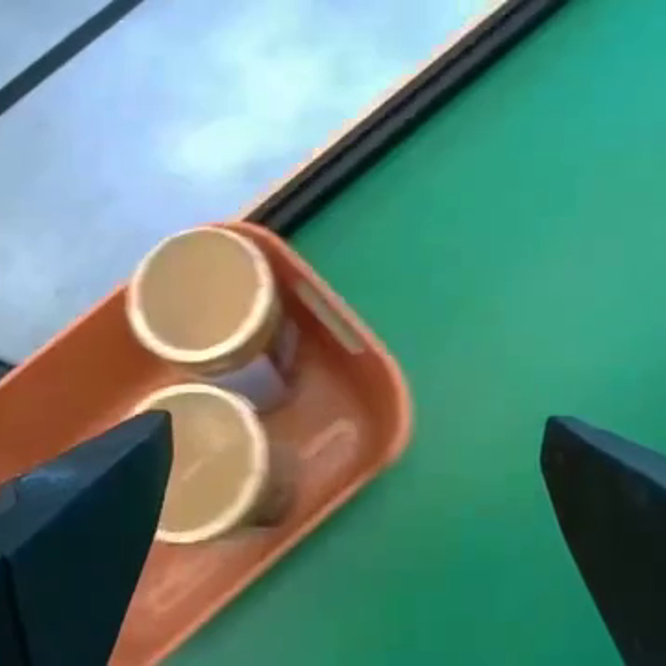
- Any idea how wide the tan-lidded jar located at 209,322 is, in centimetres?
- approximately 5.7 centimetres
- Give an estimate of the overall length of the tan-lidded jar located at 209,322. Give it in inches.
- approximately 3.2 inches
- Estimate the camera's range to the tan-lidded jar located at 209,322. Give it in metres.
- approximately 0.240 metres
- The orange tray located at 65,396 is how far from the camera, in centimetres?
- approximately 30.5 centimetres
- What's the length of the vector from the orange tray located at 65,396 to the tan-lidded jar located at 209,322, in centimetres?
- approximately 11.3 centimetres
